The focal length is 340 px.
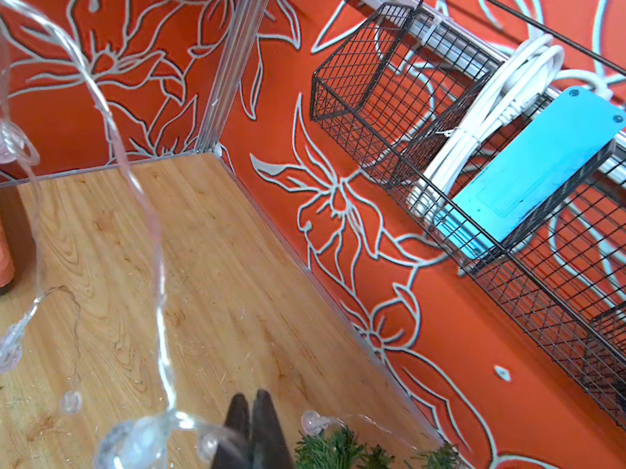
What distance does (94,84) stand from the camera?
0.463m

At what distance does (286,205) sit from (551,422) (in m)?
0.468

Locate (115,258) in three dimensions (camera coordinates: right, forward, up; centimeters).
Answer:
(-28.8, 45.7, -3.3)

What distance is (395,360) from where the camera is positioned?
609mm

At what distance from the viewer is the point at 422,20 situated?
1.365 ft

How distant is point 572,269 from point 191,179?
569 millimetres

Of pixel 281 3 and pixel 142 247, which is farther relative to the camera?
pixel 281 3

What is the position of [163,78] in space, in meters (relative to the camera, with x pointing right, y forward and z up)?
(-0.267, 0.560, 0.261)

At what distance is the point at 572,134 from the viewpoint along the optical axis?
32.9 centimetres

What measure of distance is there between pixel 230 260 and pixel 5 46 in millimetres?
414

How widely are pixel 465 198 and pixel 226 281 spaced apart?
351 millimetres

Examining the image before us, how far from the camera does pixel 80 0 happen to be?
38.7 centimetres

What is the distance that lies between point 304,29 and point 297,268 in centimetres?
37.7

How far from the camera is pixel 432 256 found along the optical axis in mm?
527

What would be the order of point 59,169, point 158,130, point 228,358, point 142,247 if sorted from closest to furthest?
point 228,358
point 142,247
point 59,169
point 158,130

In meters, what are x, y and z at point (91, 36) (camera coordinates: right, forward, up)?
(-0.317, 0.428, 0.264)

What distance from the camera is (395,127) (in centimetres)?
50.9

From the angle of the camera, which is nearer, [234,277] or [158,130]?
[234,277]

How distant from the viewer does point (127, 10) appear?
43.9 cm

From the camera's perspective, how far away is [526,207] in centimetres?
32.9

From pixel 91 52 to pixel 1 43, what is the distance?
0.365 feet

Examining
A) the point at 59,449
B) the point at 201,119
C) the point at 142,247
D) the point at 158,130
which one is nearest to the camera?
the point at 59,449

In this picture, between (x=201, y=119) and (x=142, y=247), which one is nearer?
(x=142, y=247)
